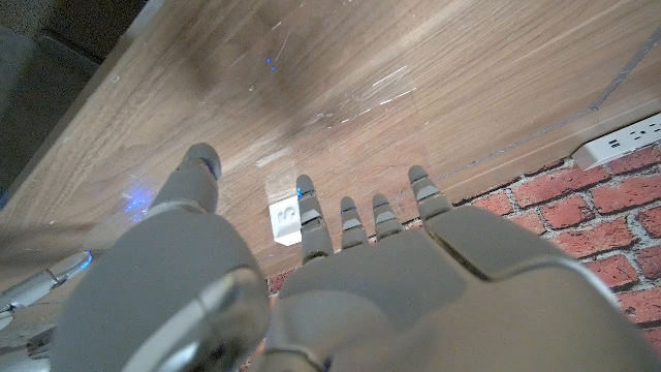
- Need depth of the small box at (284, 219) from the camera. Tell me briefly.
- Looks like 34.7 cm.
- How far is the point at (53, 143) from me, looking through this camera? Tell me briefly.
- I'd estimate 17.3 cm.
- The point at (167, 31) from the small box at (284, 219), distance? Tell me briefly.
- About 25.0 cm.
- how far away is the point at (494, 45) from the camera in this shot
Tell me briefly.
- About 20.5 cm.
